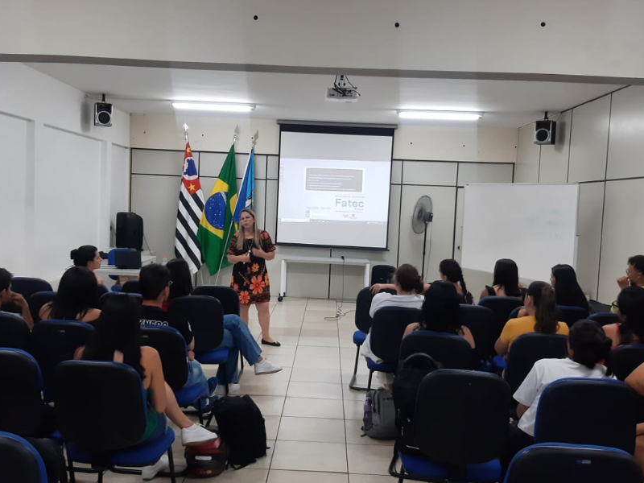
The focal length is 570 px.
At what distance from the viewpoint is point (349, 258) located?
32.1ft

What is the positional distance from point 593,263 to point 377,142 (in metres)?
4.10

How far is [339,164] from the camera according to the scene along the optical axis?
9.62 meters

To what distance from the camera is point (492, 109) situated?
8026mm

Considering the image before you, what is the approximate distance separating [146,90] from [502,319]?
5418 millimetres

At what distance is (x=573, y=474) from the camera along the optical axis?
176cm

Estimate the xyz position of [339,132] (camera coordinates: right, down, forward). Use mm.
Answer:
(285, -1824, 9625)

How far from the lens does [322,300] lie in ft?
32.1

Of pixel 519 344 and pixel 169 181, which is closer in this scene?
pixel 519 344

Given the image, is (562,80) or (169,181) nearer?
(562,80)

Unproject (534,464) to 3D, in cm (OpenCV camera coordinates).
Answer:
(64, 67, 176)

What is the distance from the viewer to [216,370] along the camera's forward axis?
553 centimetres

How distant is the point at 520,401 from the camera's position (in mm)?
2723

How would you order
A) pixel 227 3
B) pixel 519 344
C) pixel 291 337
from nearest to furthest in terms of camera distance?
pixel 519 344 < pixel 227 3 < pixel 291 337

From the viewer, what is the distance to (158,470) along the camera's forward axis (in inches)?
128

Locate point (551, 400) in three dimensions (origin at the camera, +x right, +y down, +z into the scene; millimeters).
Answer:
(945, 657, 2409)

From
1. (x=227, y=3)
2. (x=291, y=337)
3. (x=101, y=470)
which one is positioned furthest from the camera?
(x=291, y=337)

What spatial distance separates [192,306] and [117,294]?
1417 mm

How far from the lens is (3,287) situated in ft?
11.3

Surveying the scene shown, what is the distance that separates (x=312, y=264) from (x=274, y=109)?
274cm

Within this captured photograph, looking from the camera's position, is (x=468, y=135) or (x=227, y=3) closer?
(x=227, y=3)

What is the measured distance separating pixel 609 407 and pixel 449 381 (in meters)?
0.65

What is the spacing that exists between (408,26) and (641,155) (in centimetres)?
317
